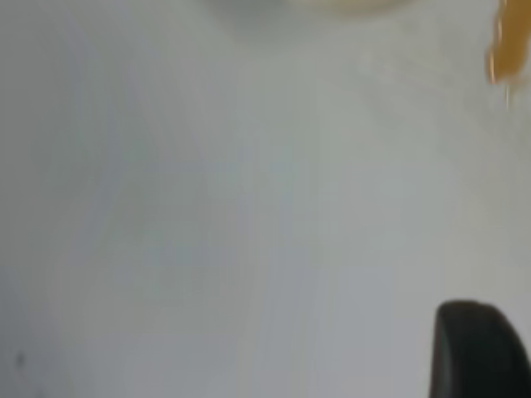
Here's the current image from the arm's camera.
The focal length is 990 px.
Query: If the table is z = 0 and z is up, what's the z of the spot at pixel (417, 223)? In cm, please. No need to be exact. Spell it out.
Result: zero centimetres
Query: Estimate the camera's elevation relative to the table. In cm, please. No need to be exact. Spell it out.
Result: fifty centimetres
